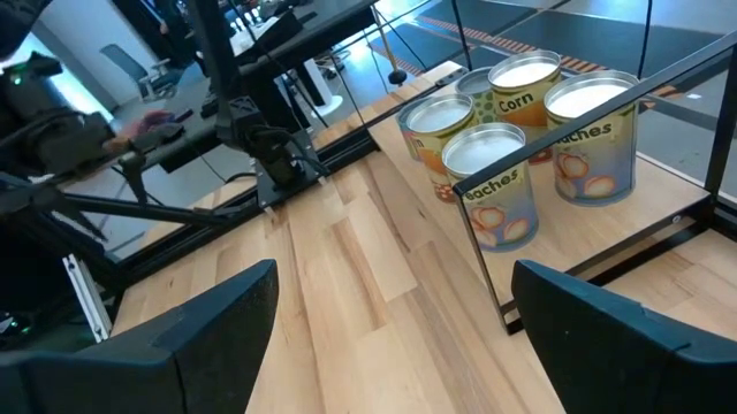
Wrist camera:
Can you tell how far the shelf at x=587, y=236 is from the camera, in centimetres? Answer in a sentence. The range from the camera to the shelf at x=587, y=236 is 32.4 cm.
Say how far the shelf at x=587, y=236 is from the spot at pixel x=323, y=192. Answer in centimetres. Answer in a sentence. As the crow flies, the shelf at x=587, y=236 to the spot at pixel x=323, y=192 is 40.9 cm.
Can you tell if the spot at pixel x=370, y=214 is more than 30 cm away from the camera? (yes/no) yes
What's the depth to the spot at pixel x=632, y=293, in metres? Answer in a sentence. In this image, the depth of the spot at pixel x=632, y=293 is roughly 0.319 m.
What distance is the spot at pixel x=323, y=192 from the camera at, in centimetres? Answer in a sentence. The camera sees the spot at pixel x=323, y=192 at a depth of 63.3 cm.
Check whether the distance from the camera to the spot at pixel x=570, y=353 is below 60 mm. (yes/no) no
